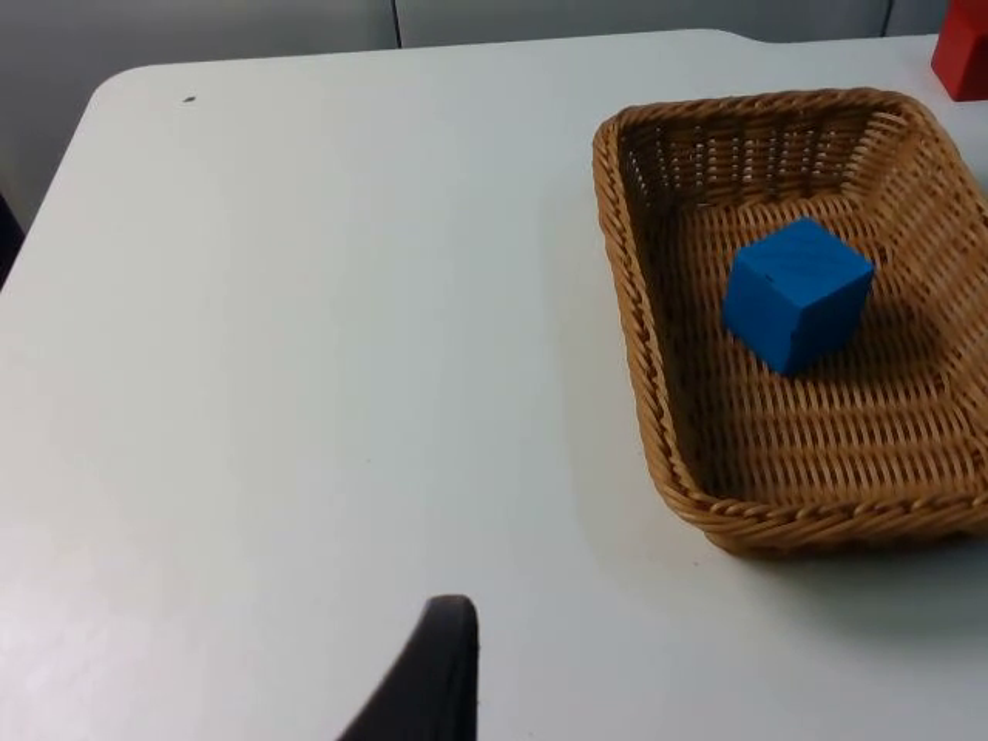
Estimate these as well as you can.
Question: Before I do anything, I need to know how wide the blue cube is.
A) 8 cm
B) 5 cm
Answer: A

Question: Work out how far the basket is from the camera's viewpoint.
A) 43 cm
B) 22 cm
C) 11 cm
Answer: A

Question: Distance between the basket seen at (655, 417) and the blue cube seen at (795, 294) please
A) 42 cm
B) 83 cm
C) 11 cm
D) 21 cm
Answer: C

